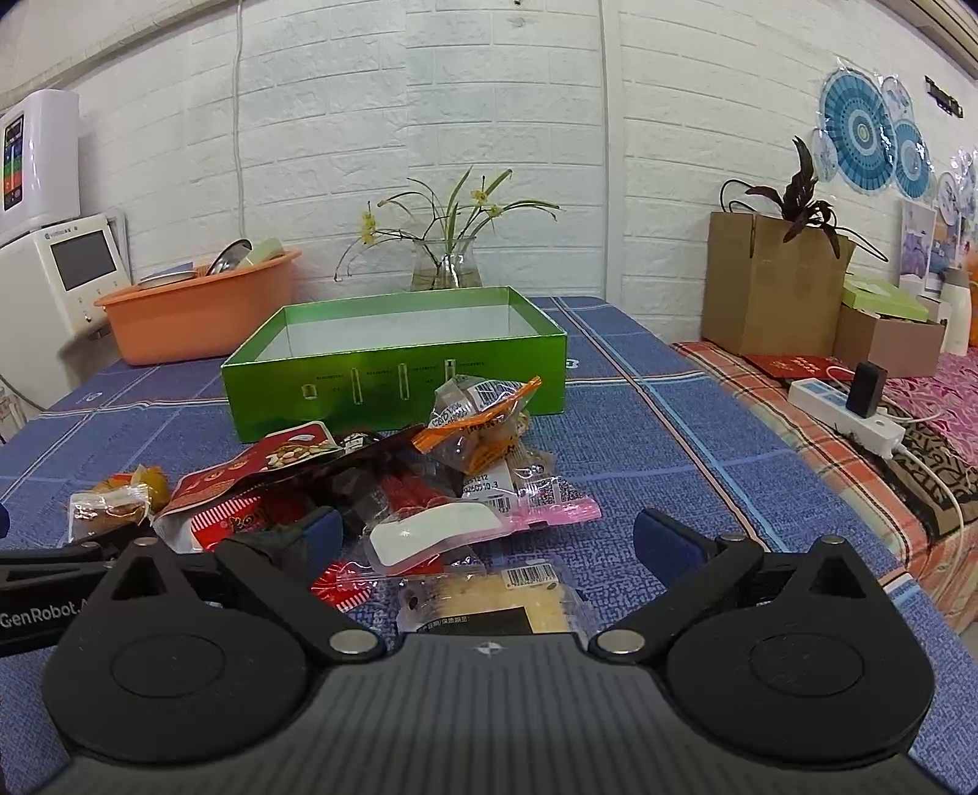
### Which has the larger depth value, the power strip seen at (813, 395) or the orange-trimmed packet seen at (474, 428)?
power strip

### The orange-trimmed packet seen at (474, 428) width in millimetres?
47

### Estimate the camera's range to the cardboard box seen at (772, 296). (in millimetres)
669

